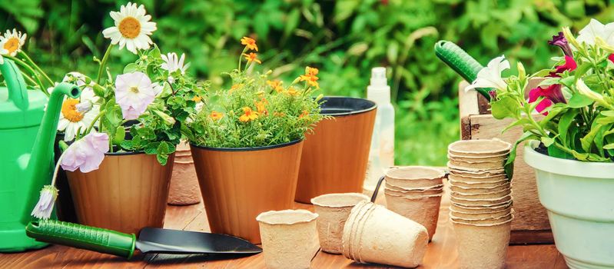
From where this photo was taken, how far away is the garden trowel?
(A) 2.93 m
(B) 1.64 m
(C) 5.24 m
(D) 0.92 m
(B) 1.64 m
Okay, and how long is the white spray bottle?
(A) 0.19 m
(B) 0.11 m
(A) 0.19 m
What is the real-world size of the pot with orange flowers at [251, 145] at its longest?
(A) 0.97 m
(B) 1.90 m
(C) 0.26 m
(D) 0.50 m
(C) 0.26 m
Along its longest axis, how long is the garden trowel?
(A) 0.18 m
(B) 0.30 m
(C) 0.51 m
(B) 0.30 m
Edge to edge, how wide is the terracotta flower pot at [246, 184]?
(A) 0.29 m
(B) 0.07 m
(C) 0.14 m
(C) 0.14 m
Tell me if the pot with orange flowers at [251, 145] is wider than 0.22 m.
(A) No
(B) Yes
(A) No
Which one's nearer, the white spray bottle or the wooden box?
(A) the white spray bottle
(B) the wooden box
(B) the wooden box
